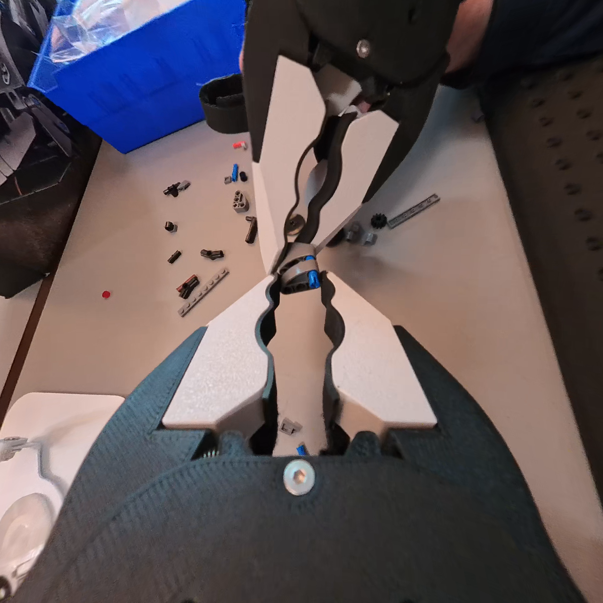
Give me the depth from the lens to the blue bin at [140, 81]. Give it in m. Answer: Approx. 0.289 metres.
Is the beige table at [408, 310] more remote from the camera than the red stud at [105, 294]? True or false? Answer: False.
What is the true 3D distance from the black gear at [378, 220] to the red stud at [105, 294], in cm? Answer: Approx. 30.4 centimetres.
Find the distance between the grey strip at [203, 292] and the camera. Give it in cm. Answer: Approx. 25.1 centimetres.
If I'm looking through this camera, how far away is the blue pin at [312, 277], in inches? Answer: Approx. 5.2 inches.
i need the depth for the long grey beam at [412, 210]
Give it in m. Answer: Approx. 0.221 metres.
